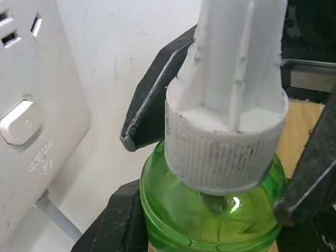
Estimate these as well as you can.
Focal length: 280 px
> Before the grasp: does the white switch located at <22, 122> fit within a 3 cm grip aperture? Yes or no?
yes
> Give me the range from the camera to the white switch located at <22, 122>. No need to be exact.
That's 11 cm.
